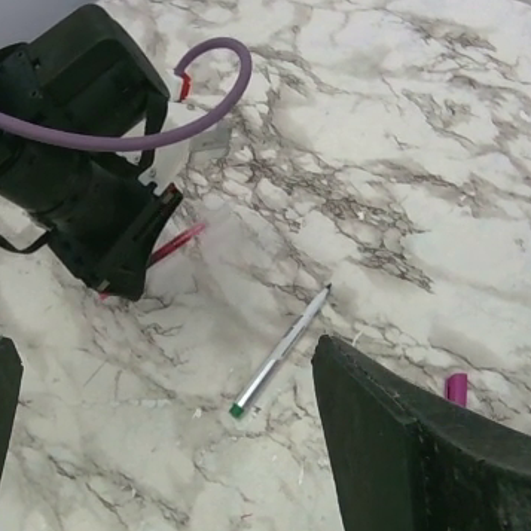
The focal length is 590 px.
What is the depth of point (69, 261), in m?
0.439
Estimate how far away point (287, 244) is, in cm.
51.6
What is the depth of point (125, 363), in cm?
49.5
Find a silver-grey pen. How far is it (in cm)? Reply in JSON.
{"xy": [278, 353], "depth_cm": 46.3}
